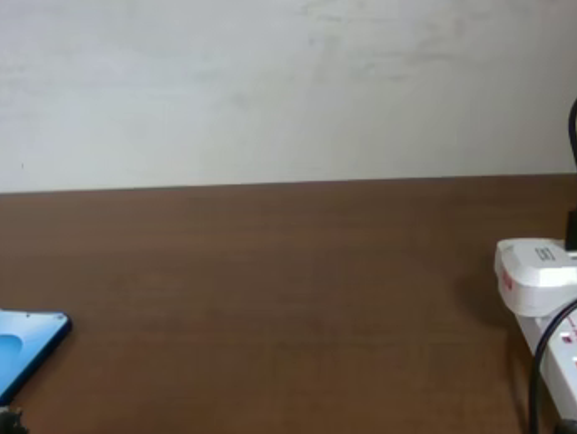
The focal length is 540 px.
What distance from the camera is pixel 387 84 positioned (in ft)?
1.914

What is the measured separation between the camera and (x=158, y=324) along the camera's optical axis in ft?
1.336

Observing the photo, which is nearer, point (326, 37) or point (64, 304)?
point (64, 304)

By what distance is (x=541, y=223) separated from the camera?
1.673 ft

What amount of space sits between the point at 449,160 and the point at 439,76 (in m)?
0.095

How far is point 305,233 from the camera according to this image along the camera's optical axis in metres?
0.521

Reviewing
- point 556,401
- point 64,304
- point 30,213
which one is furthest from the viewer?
point 30,213

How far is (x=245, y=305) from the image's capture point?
421 mm

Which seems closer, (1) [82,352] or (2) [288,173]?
(1) [82,352]

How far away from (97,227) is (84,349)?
8.09 inches

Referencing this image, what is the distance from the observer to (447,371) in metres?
0.342

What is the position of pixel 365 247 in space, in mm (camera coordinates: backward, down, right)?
(-491, 28, 70)

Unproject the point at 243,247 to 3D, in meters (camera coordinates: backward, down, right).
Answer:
(-0.505, 0.029, -0.042)

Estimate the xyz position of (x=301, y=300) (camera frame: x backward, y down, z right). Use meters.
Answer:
(-0.423, 0.066, 0.010)

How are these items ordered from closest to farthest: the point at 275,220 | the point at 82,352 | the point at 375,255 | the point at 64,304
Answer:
the point at 82,352
the point at 64,304
the point at 375,255
the point at 275,220

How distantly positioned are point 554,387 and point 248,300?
0.733 ft

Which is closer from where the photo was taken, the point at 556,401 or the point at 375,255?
the point at 556,401

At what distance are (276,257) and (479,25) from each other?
31.3 centimetres

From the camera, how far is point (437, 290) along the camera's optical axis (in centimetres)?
42.4

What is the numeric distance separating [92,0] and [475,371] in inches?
19.66

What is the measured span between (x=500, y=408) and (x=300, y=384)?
12.1 cm

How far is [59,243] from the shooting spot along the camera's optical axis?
0.534 metres

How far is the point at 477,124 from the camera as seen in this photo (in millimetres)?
598
